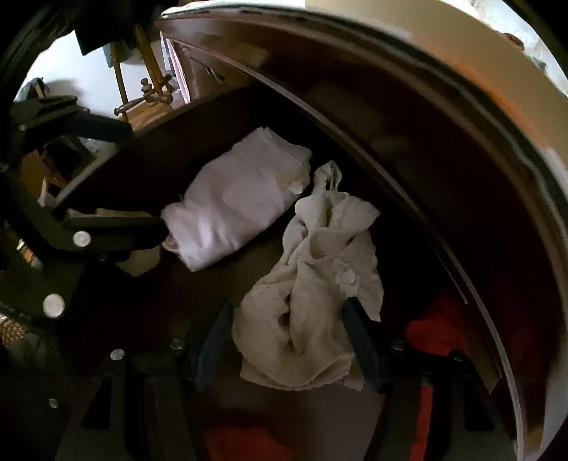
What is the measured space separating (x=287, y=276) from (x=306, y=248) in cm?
1.9

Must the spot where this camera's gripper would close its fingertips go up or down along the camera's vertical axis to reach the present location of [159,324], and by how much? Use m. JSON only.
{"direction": "down", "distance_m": 0.030}

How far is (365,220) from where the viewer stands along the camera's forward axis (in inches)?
4.85

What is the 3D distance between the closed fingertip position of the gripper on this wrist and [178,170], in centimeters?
13.5

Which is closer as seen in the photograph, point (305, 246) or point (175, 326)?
point (305, 246)

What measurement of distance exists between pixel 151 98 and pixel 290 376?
4.783ft

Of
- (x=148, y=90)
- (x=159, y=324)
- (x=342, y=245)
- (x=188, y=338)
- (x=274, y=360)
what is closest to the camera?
(x=188, y=338)

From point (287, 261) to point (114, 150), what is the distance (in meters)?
0.141

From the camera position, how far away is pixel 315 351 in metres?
0.098

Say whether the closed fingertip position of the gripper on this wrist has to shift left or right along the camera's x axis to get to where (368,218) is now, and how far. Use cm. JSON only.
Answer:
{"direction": "right", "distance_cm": 4.7}

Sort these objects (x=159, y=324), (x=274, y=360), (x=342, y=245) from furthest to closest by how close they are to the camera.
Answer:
(x=159, y=324), (x=342, y=245), (x=274, y=360)

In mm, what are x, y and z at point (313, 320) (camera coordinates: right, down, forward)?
(13, 37, 104)

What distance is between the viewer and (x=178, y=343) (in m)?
0.071

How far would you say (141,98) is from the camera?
2.922ft

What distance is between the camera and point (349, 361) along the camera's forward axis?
0.101m

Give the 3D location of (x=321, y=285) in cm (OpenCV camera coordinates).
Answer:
(1.7, 2.1, 11.0)

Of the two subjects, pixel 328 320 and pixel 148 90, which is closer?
pixel 328 320

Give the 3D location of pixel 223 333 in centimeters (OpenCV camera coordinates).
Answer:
(-3.0, 4.2, 9.6)

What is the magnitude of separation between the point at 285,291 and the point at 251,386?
9.1 centimetres

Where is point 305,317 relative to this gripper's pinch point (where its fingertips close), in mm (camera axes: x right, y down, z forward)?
(8, 0, -24)

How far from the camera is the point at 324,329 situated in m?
0.101

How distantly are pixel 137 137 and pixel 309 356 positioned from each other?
17.3 centimetres

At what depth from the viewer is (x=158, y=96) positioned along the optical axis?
892mm

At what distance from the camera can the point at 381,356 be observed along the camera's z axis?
0.068 m

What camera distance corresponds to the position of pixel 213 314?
92 millimetres

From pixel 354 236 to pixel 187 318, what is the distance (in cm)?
13.8
